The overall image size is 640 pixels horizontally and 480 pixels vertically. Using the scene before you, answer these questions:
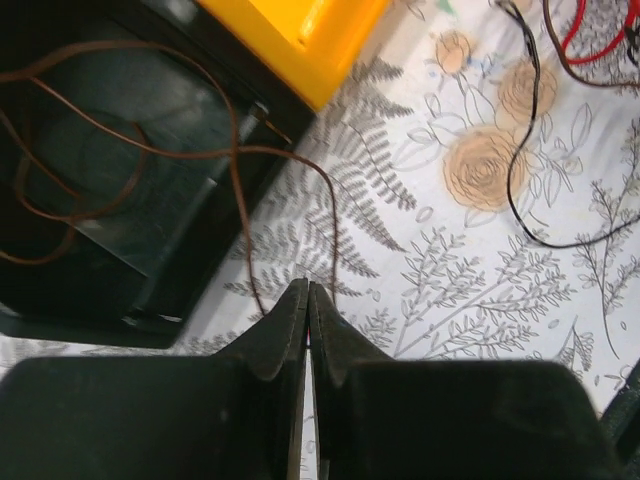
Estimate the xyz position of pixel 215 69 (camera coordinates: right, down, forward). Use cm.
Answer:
(-3.3, -6.0, 13.3)

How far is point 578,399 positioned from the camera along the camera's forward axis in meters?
0.032

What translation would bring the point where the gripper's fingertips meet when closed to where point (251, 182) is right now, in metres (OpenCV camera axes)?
(-0.023, -0.043, 0.009)

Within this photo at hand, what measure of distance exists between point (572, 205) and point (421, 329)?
0.308 ft

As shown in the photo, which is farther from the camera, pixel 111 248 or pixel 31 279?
pixel 111 248

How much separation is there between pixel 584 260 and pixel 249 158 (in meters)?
0.166

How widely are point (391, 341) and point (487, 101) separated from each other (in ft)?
0.410

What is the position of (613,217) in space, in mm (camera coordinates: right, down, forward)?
(145, -13, 187)

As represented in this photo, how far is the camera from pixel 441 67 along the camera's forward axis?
0.606 feet

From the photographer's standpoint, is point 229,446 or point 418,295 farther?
point 418,295

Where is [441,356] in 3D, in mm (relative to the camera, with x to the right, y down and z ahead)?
(65, 57, 196)

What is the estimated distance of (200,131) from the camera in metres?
0.190

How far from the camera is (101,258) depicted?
190 mm

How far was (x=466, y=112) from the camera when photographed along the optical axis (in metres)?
0.186

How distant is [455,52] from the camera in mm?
184

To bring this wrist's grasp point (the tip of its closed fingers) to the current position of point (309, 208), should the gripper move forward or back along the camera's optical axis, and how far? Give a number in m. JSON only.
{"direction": "forward", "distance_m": 0.044}

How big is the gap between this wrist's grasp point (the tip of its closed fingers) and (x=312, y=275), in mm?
47

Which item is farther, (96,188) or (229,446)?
(96,188)

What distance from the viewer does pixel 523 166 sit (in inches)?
7.35

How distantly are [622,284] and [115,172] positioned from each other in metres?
0.255

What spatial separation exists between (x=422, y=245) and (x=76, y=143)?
179mm

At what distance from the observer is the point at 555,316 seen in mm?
192

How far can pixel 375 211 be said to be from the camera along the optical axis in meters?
0.192

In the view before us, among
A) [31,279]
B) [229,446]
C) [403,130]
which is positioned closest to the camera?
[229,446]

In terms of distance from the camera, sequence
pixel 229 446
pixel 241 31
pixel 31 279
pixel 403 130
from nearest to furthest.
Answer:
pixel 229 446 < pixel 241 31 < pixel 31 279 < pixel 403 130

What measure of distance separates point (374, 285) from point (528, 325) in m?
0.079

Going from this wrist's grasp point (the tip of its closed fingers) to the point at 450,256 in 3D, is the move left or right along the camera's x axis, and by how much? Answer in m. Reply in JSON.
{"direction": "right", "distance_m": 0.069}
